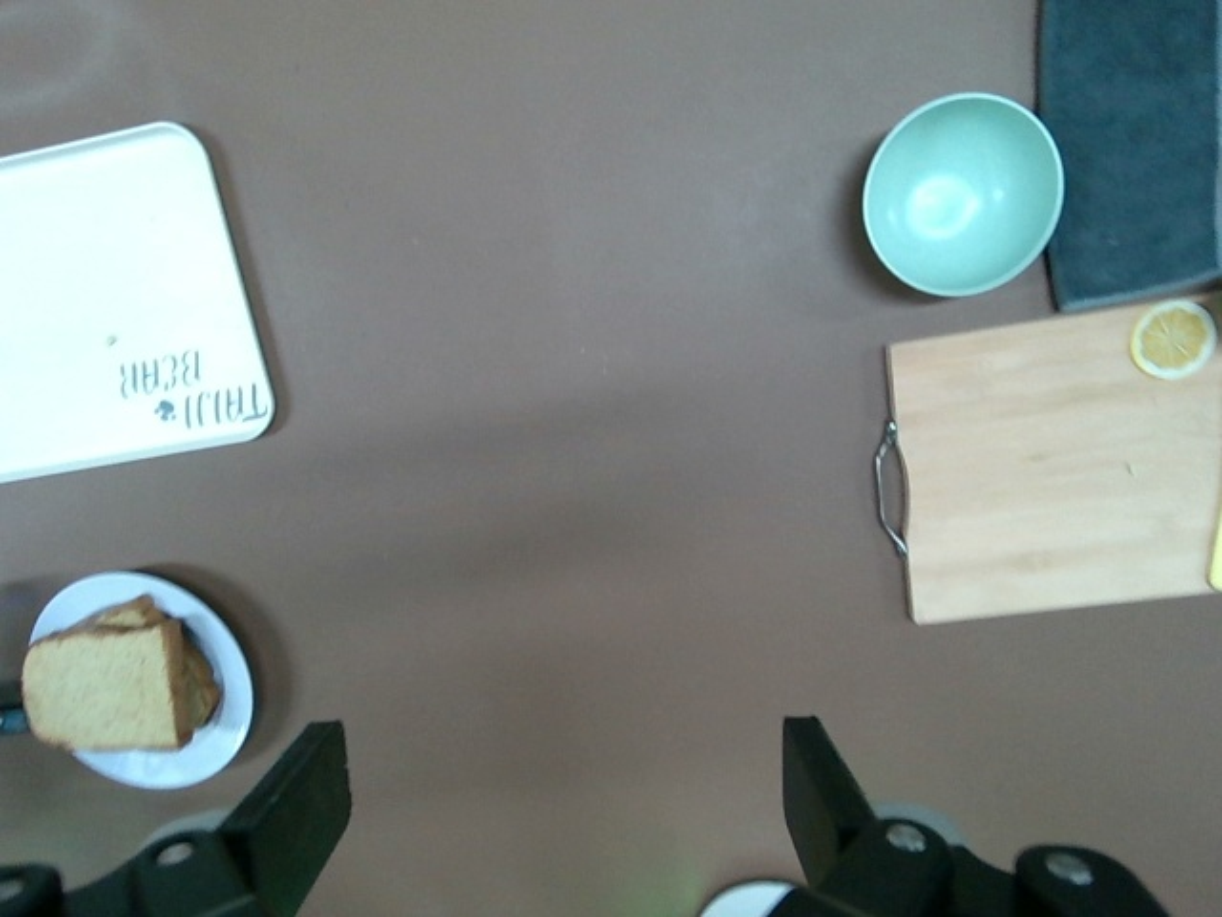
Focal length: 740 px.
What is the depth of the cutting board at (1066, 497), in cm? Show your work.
Actual size ≈ 23.8 cm
Edge pixels: (1048, 320), (1078, 607)
Size in pixels = √((1078 − 1048)² + (607 − 320)²) = 289 px
Distance = focal length × actual size ÷ size in pixels = 740 × 23.8 ÷ 289 = 60.9 cm
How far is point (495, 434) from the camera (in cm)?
63.4
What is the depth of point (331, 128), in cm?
59.2
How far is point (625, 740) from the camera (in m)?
0.686
